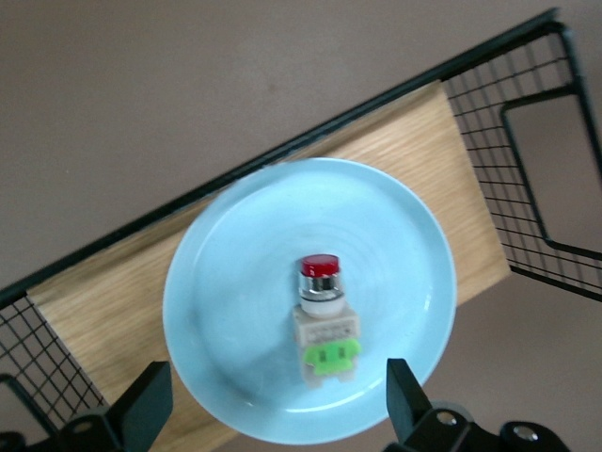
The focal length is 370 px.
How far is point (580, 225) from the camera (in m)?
0.475
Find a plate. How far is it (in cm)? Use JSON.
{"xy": [230, 297], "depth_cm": 23.1}
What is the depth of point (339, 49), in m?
0.380
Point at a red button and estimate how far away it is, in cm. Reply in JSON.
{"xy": [316, 266], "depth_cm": 21.3}
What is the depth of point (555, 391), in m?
0.508
